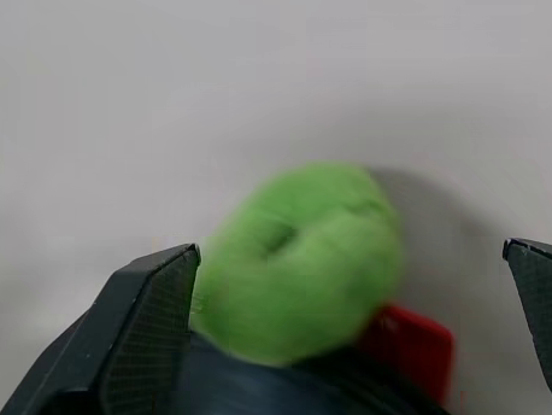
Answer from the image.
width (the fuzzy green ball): 5.6 cm
